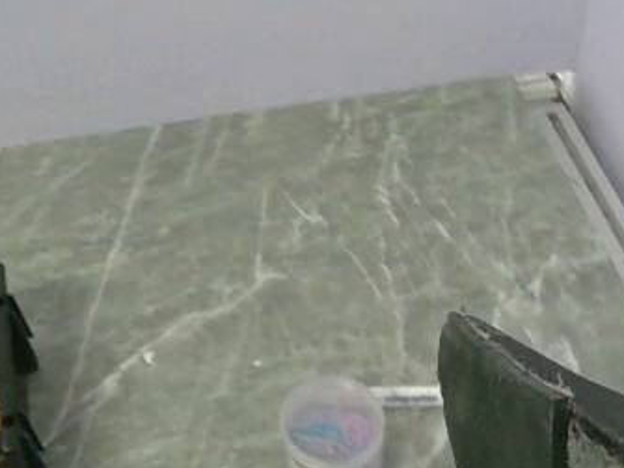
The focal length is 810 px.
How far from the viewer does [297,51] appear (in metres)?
0.706

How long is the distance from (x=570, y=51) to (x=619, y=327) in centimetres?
29.4

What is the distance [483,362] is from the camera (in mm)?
125

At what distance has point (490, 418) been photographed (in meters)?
0.122

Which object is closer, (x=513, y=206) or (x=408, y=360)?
(x=408, y=360)

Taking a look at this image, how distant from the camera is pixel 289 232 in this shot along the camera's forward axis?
2.093 feet

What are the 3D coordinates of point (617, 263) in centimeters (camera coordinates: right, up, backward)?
(21.8, -2.2, -60.5)

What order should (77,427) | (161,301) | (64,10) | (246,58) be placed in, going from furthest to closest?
(246,58) → (64,10) → (161,301) → (77,427)

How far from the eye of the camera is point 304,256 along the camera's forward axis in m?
0.621

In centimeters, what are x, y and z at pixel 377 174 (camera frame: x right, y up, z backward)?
(5.2, 4.9, -67.8)

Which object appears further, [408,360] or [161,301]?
[161,301]

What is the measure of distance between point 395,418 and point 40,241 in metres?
0.318

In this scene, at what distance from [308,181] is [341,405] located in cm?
24.7

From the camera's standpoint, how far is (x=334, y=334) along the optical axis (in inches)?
22.48

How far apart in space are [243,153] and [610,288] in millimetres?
311

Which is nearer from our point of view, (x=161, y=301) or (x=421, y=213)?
(x=161, y=301)

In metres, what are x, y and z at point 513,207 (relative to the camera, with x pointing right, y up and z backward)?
(0.154, 0.020, -0.646)

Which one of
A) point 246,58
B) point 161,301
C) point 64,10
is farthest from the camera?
point 246,58

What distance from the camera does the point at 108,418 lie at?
0.530 m

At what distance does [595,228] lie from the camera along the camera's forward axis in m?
0.628

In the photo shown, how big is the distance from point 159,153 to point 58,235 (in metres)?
0.119

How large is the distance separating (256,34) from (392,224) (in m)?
0.202

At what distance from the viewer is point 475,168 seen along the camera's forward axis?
678 mm
